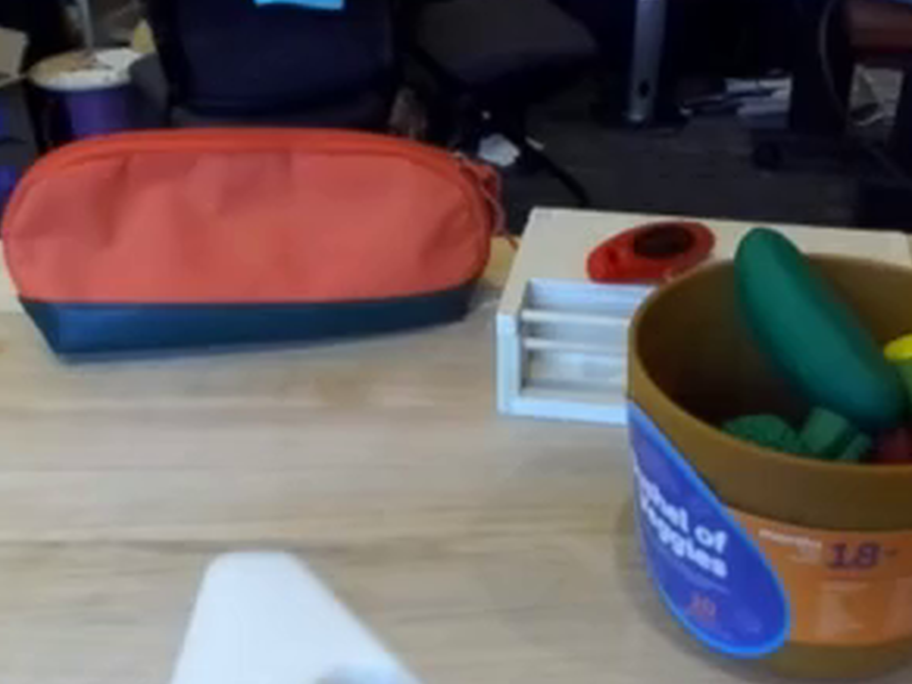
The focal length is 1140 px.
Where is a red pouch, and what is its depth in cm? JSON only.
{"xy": [245, 229], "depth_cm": 54.7}
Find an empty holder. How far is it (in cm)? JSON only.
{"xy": [560, 354], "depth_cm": 51.5}
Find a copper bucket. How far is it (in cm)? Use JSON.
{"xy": [838, 498], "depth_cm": 32.8}
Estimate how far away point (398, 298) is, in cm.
56.6
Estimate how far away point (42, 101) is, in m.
2.835
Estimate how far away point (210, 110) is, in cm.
208.2
